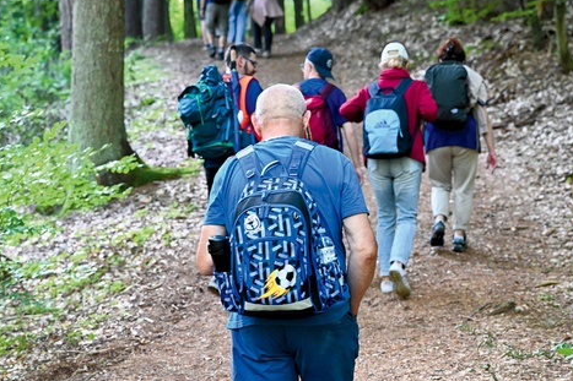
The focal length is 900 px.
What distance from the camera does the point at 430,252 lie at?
28.2 ft

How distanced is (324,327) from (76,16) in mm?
7906

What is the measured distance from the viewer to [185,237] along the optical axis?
9.34m

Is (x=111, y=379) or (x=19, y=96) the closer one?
(x=111, y=379)

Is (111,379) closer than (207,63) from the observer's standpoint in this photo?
Yes

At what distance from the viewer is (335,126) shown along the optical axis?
722 centimetres

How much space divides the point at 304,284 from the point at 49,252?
7.11 m

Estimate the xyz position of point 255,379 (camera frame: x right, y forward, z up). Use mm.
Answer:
(-112, 3292, -689)

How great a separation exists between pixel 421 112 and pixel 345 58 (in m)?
12.7

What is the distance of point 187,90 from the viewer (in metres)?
6.76

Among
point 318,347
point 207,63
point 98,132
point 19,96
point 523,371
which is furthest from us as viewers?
point 207,63

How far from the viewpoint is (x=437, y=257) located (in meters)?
8.43

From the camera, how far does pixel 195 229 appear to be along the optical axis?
953 centimetres

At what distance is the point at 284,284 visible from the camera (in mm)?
3133

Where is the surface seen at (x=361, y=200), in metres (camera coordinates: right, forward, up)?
(0.28, 3.41, -0.04)

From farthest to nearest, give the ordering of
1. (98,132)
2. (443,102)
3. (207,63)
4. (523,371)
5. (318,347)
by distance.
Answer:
(207,63) → (98,132) → (443,102) → (523,371) → (318,347)

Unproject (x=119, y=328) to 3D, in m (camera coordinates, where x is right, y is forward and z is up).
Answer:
(-1.38, 7.40, -1.14)

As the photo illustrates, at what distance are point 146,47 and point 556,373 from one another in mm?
20105

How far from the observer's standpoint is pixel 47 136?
6.75 meters

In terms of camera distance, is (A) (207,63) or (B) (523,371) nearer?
(B) (523,371)

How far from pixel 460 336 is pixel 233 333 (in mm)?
3448

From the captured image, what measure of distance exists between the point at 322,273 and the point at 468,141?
5401mm

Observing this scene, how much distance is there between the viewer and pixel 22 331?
7704mm
